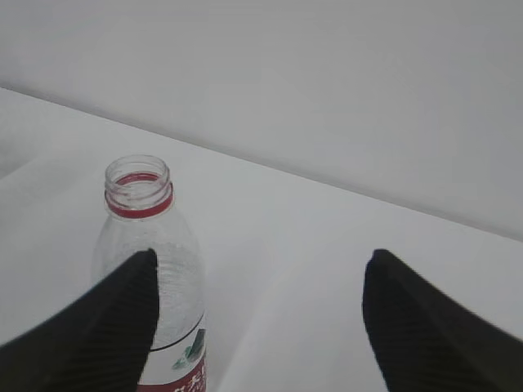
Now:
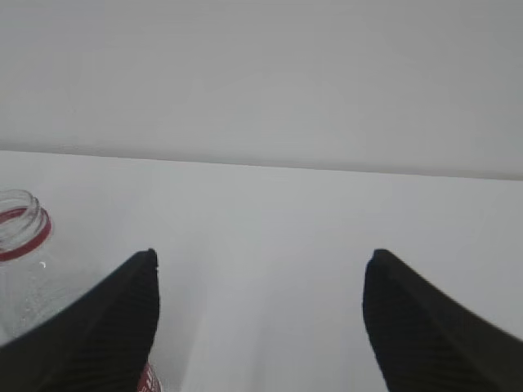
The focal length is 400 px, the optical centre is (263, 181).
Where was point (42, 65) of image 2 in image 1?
[155, 47]
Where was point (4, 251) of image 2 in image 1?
[129, 208]
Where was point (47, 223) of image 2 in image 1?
[170, 196]
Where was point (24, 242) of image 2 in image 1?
[146, 207]
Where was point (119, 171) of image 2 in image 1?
[196, 161]
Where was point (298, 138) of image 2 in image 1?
[377, 173]
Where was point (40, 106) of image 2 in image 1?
[142, 83]
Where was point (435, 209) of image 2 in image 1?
[507, 282]
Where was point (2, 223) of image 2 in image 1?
[132, 184]
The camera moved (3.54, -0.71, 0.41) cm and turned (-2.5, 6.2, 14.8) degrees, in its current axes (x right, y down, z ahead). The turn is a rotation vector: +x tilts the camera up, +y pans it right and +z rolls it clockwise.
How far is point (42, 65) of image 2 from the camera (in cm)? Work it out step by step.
In image 1: (155, 47)
Lens distortion: small
Without the rotation = (155, 47) rotated by (2.5, -6.2, -14.8) degrees = (70, 61)
Disparity in x = 70 − 42 = 28 px
Pixels from centre = 70 − 263 = -193 px
Depth = (focal length × move right − pixels from centre × move ahead) ÷ disparity = (400 × 3.54 − (-193) × 0.41) ÷ 28 = (1416 − (-79.13)) ÷ 28 = 1495.13 ÷ 28 = 53.4 cm
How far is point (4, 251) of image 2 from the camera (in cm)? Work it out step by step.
In image 1: (129, 208)
Lens distortion: small
Without the rotation = (129, 208) rotated by (2.5, -6.2, -14.8) degrees = (90, 232)
Disparity in x = 90 − 4 = 86 px
Pixels from centre = 90 − 263 = -173 px
Depth = (focal length × move right − pixels from centre × move ahead) ÷ disparity = (400 × 3.54 − (-173) × 0.41) ÷ 86 = (1416 − (-70.93)) ÷ 86 = 1486.93 ÷ 86 = 17.3 cm
